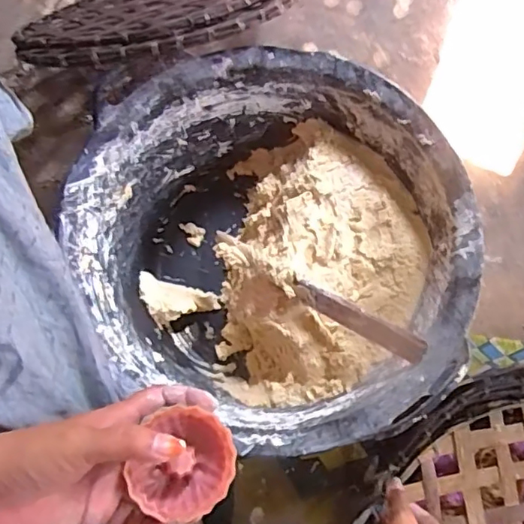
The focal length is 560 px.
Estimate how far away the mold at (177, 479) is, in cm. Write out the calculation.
Edges: (177, 404), (177, 523)
Actual span: about 7.2 cm
Span in pixels = 523 - 404 = 119 px
Distance = focal length * actual span / span in pixels = 560 * 7.2 / 119 = 33.9 cm
